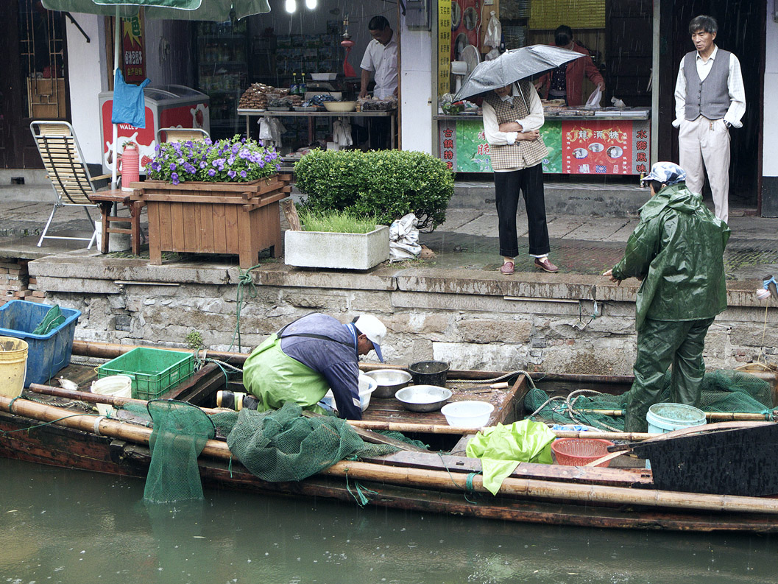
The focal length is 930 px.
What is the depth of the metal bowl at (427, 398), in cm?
673.4
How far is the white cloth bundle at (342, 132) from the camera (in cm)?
1189.8
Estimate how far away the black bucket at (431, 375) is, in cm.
701.6
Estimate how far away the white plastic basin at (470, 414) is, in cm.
634.4
